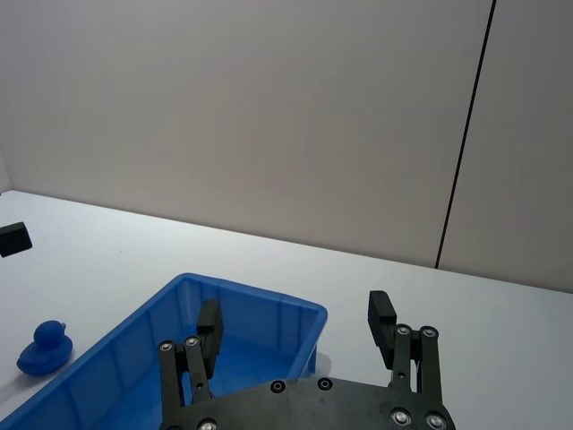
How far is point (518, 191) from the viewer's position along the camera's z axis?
1.570ft

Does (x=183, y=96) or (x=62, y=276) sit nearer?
(x=62, y=276)

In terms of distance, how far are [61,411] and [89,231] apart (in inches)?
17.63

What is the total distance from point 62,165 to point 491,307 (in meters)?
0.867

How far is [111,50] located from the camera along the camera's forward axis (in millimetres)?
627

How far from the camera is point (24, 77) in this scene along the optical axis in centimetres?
72.2

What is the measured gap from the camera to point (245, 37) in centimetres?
53.8

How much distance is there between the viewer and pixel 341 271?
0.545m

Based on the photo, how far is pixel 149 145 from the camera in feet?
2.216

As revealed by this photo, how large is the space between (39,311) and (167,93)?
396 mm

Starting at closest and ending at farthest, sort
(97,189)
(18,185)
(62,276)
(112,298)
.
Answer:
(112,298) < (62,276) < (97,189) < (18,185)

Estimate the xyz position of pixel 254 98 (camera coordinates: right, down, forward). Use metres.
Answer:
(-0.048, -0.188, 0.568)

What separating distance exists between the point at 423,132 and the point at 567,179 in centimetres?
18.9

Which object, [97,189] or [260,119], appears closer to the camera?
[260,119]

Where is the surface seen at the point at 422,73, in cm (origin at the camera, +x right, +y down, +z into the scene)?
(18.5, -19.0, 47.1)

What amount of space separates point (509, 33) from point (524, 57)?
3.4cm

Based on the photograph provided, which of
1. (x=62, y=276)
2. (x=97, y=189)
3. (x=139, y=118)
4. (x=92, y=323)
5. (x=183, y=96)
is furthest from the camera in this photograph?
(x=97, y=189)

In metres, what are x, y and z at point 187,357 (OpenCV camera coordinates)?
(-0.037, 0.054, 0.134)

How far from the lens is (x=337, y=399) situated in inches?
3.91

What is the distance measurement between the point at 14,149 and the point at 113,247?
45.4 centimetres

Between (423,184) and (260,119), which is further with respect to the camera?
(260,119)

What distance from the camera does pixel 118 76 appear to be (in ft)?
2.105

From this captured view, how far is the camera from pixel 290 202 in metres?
0.613
